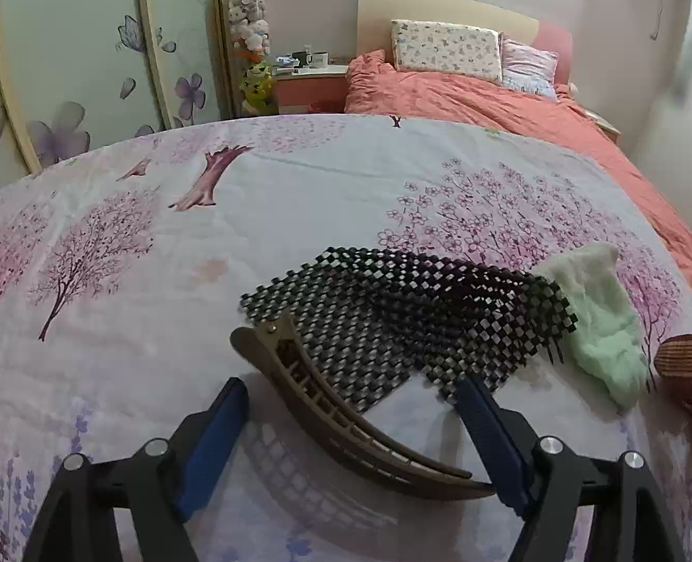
[request] I'd like the distance from the camera to the spot at (167, 91).
1) 39 cm 2) 116 cm 3) 67 cm 4) 22 cm
[reply] 2
[request] what's the real distance the spot at (611, 171) to the spot at (425, 524)
1) 601 cm 2) 142 cm 3) 292 cm 4) 69 cm
[reply] 2
[request] Give the depth of the spot at (237, 86) relative to the camera.
1) 104 cm 2) 181 cm 3) 315 cm
[reply] 2
[request] Could you estimate how far the spot at (400, 300) is from the camera?
1) 23 cm 2) 15 cm 3) 9 cm 4) 6 cm
[reply] 2
[request] From where the camera sits, does the spot at (425, 524) lie nearer than the spot at (611, 171)?
1) Yes 2) No
[reply] 1
[request] Is the spot at (333, 411) located more distant from the camera compared to the spot at (541, 307)?
1) Yes 2) No
[reply] 2
